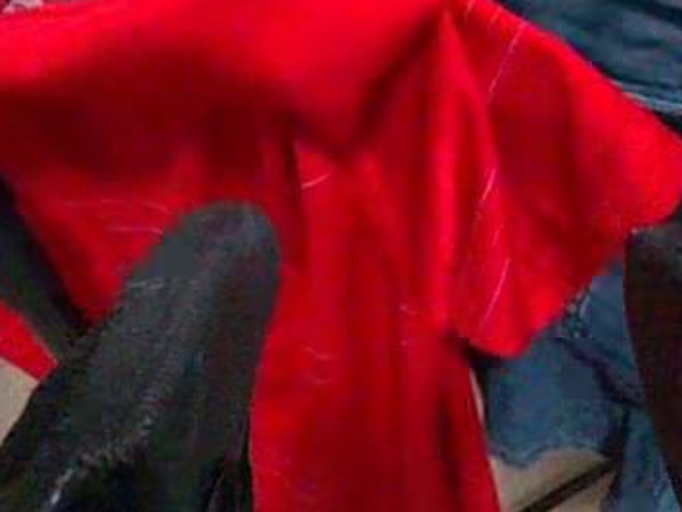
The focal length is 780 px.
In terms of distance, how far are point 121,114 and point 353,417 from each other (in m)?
0.18

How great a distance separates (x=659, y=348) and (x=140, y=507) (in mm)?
59

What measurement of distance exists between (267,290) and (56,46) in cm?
16.2

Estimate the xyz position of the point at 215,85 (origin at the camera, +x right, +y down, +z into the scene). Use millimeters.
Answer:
(-37, -50, 228)

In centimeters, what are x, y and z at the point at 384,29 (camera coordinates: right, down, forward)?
(1.2, -6.0, 20.3)

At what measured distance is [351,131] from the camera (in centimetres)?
23.9

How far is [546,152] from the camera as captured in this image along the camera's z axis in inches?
8.79

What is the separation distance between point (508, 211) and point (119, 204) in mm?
144

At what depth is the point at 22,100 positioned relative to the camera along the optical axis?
244mm

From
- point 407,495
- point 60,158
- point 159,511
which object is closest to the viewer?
point 159,511

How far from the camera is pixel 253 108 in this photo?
0.780 feet

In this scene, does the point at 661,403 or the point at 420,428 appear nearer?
the point at 661,403

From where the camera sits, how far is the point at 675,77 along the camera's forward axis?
24.2 centimetres

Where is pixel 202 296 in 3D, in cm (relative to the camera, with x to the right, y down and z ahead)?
(-1.3, 0.4, 7.6)

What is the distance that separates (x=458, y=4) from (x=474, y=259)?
8.8 centimetres

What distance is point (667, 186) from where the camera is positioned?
21.5cm

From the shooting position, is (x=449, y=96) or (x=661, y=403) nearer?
(x=661, y=403)

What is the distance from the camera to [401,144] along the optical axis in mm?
242

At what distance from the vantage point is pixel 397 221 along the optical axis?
0.869 ft

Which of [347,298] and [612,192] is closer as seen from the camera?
[612,192]

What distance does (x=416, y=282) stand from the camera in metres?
0.28

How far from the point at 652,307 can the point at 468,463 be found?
12.41 inches

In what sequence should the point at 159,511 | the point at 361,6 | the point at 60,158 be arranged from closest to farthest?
the point at 159,511 < the point at 361,6 < the point at 60,158
